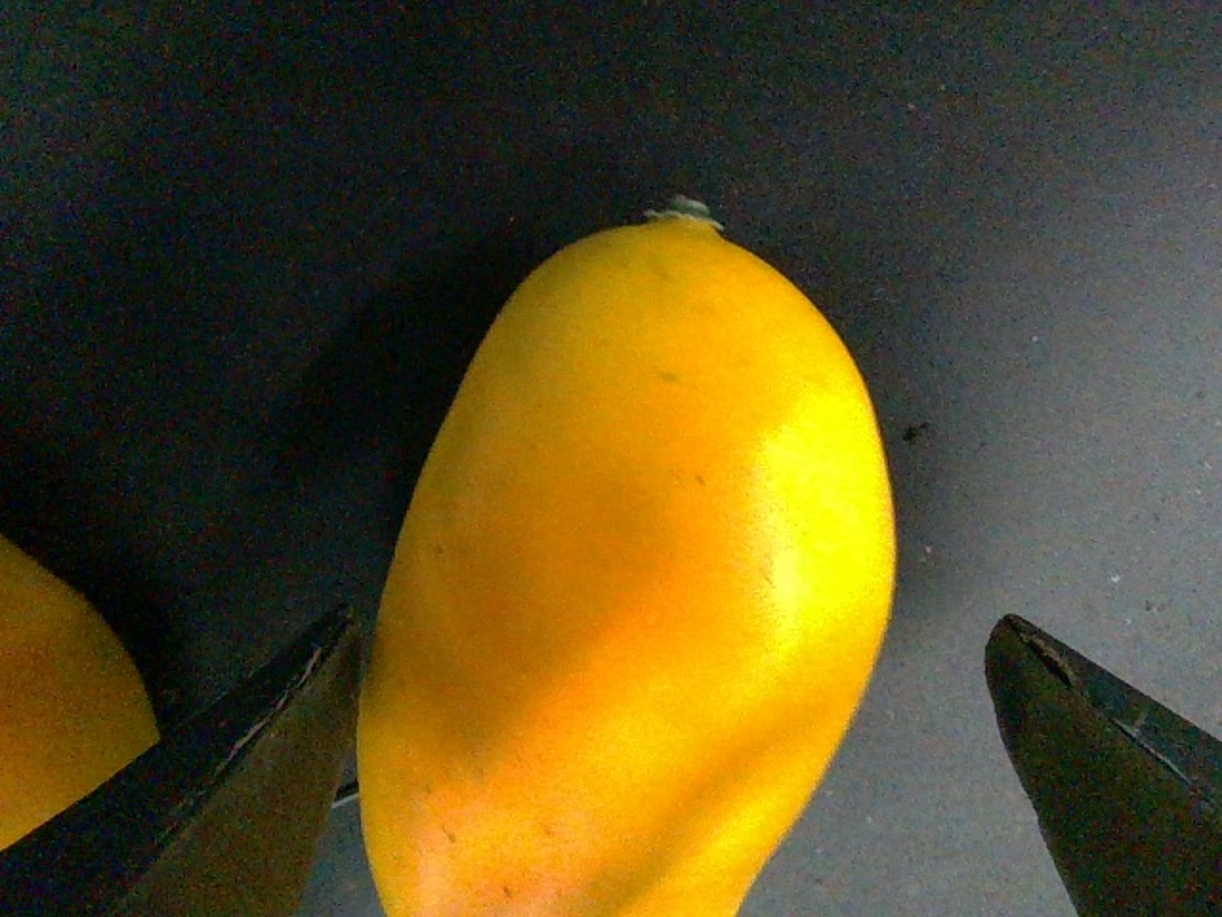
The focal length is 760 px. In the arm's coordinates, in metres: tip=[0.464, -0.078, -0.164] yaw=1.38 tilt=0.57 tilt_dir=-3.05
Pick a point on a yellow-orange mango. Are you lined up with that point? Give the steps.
Yellow-orange mango: pixel (631, 554)
Spot straight below the gripper: (671, 638)
Gap right in the picture ≈ -0.001 m
Gap up in the picture ≈ 0.013 m
Picture right, in the arm's axes = (cos(yaw), sin(yaw)) = (cos(1.38), sin(1.38)) = (0.190, 0.982)
Picture up, in the arm's axes = (-sin(yaw), cos(yaw)) = (-0.982, 0.190)
Move = gap right × picture right + gap up × picture up = -0.001 × (0.190, 0.982) + 0.013 × (-0.982, 0.190) = (-0.013, 0.001) m
New position = tip + move = (0.464, -0.078) + (-0.013, 0.001) = (0.451, -0.077) m
Distance to move = √((-0.013)² + 0.001²) = 0.013 m
Lined up (within 0.02 m)? 0.013 < 0.02, so yes
